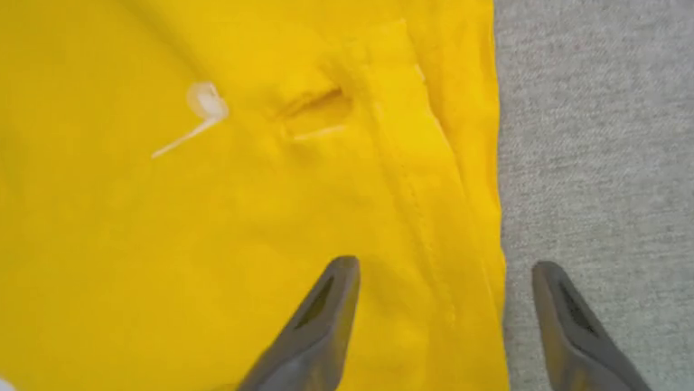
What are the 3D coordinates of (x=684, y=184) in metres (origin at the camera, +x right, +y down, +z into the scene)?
(0.080, -0.003, 0.095)

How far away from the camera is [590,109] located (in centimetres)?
10.5

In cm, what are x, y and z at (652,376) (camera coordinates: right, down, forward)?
(7.2, 4.3, 9.3)

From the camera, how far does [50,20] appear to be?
0.18 meters

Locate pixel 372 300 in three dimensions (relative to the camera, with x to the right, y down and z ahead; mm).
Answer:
(7, 28, 118)

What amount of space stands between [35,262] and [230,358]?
0.268ft

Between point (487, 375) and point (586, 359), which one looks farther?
point (487, 375)

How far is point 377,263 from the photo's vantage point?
11.8cm

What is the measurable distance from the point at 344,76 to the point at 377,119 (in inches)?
0.65

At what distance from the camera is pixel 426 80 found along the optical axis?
0.12 metres

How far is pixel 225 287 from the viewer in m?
0.14

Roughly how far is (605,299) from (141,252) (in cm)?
13.6

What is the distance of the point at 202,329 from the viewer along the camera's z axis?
0.14 metres

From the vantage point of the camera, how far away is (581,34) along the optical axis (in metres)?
0.11

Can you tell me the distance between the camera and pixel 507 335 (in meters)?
0.11

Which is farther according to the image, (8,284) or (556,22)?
(8,284)

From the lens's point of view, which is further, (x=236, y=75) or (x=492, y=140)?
(x=236, y=75)

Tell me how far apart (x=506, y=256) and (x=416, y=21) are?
0.222 ft

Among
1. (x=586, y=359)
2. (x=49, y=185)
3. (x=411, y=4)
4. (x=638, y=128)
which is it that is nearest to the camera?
(x=586, y=359)

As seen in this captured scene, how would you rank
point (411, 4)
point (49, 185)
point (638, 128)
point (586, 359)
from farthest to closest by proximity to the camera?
point (49, 185)
point (411, 4)
point (638, 128)
point (586, 359)

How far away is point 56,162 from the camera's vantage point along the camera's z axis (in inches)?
6.63

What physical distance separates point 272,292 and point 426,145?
61 millimetres
